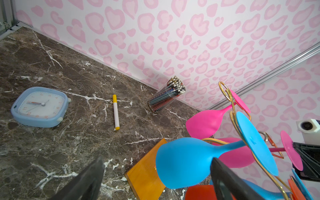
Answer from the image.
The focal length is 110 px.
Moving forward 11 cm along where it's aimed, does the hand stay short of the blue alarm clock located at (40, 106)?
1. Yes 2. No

1

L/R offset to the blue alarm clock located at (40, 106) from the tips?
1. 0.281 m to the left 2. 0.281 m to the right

1

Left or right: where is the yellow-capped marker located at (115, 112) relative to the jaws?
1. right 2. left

2

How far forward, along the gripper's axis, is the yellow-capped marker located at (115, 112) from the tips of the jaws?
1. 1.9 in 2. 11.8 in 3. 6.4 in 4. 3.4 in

2

